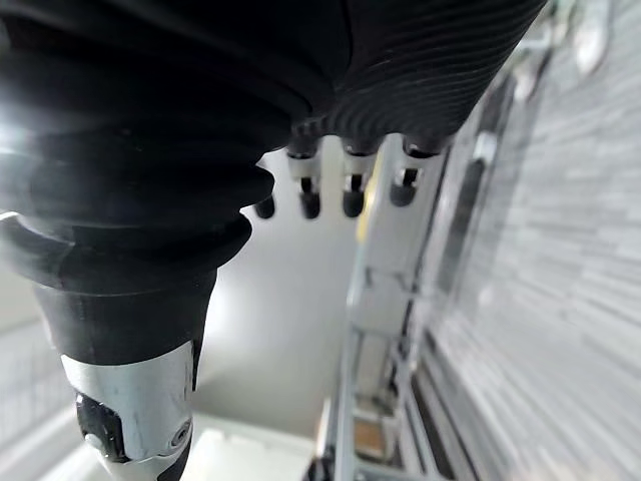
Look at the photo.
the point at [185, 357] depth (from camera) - 69mm
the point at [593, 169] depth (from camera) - 1000mm
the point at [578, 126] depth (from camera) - 1104mm
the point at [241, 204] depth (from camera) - 63mm
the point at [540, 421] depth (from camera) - 1043mm
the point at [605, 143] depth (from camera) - 969mm
